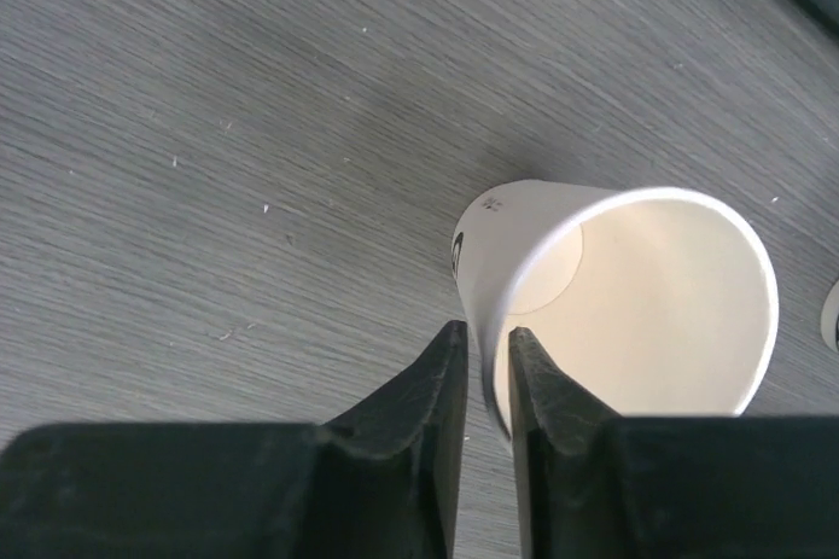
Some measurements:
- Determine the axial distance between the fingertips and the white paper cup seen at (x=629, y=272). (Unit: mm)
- Along the gripper's pointing direction, the white paper cup seen at (x=629, y=272) lies ahead of the fingertips by 48 millimeters.
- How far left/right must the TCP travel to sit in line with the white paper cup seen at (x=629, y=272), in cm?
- Measured sideways from the fingers, the position of the white paper cup seen at (x=629, y=272) is 5.4 centimeters to the right.
